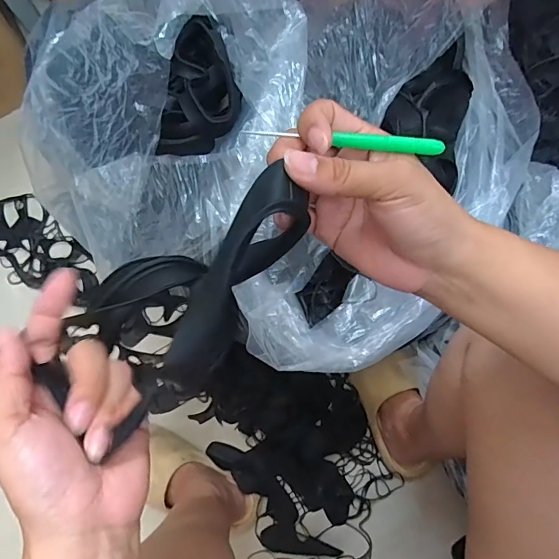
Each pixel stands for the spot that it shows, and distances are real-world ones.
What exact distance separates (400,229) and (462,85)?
20.27 inches

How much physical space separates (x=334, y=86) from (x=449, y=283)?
15.57 inches

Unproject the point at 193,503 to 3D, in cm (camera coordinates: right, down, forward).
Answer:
(-12.5, 32.5, 62.9)

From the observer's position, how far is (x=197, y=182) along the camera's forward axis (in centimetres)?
52.5

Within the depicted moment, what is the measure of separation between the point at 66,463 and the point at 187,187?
0.38 metres

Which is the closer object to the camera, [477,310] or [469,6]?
[477,310]

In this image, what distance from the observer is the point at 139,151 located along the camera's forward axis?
1.547 feet

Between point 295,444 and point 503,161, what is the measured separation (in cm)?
54.8

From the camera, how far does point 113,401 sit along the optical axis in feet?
0.80

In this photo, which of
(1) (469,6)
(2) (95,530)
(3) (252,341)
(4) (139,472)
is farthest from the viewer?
(1) (469,6)

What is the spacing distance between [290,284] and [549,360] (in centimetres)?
30.4

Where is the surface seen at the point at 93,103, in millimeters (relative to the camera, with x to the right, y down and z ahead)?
(-210, -199, 492)

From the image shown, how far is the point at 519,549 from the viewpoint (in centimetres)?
37.8

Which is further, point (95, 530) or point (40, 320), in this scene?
point (40, 320)

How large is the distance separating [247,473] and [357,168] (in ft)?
2.12

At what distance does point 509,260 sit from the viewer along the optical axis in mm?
251

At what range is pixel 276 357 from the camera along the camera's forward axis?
48.0 cm

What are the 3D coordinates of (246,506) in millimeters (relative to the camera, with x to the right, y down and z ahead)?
(-56, 380, 728)

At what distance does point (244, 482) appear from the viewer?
0.73 metres

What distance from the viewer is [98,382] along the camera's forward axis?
24.3 cm

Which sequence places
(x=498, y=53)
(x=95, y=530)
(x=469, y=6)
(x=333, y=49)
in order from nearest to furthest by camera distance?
(x=95, y=530) < (x=333, y=49) < (x=469, y=6) < (x=498, y=53)

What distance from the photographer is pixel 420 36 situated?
0.59 m

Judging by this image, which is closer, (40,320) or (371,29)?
(40,320)
